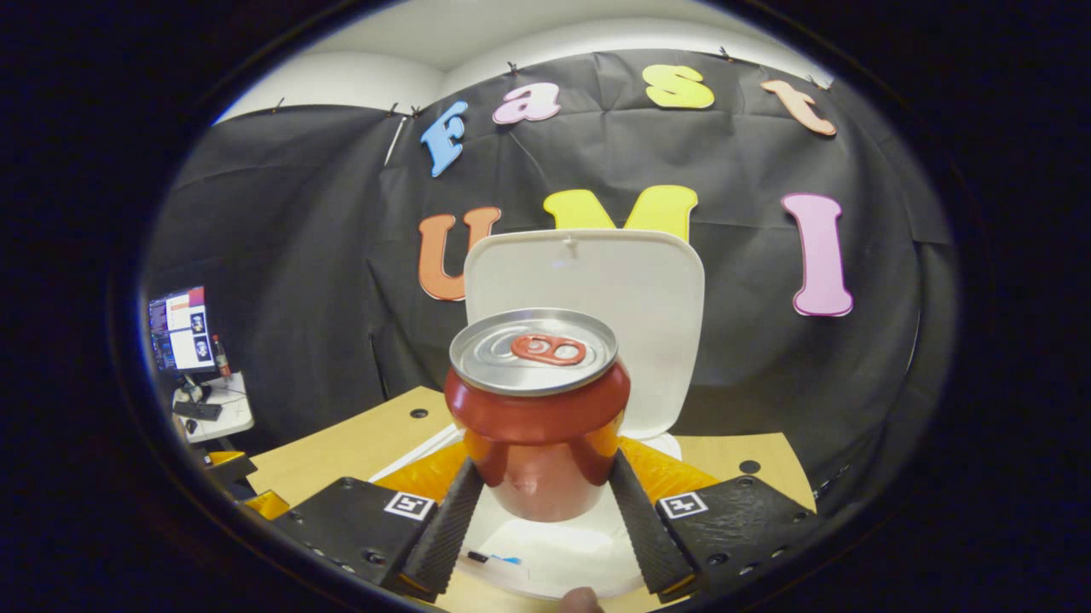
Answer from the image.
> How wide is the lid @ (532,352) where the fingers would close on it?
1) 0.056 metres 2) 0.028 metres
1
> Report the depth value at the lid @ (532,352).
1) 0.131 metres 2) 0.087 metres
2
